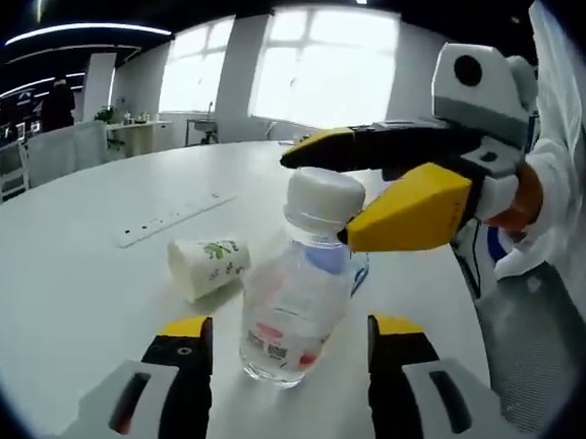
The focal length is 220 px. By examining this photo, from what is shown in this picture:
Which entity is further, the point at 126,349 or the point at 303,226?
the point at 126,349

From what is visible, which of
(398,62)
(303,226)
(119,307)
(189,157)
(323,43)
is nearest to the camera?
(303,226)

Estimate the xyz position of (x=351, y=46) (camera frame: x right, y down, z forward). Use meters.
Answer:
(0.693, -2.047, 1.838)

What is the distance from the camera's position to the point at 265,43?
2.185 metres

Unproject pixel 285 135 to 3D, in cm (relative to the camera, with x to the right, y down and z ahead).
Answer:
(-9.4, -105.4, 255.0)

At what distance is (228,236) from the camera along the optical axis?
34.4 cm

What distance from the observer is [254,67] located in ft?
7.723

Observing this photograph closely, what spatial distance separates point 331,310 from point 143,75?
19.051ft

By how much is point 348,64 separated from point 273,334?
2713mm

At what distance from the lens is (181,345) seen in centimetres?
7.1

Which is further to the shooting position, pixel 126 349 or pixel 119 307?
pixel 119 307

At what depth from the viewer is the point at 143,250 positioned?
26.0cm

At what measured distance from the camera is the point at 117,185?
0.430 m

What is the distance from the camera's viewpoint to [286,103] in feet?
7.985

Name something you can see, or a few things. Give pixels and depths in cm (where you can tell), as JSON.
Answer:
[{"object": "paper cup", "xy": [209, 265], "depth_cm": 20.0}, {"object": "white table", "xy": [71, 308]}, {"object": "white power strip", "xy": [171, 220], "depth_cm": 34.9}, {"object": "clear plastic bottle", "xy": [293, 306]}, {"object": "white cap", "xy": [324, 198], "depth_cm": 7.6}]

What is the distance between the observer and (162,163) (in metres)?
0.651

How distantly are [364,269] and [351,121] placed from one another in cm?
230.4

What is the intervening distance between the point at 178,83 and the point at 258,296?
14.532 ft
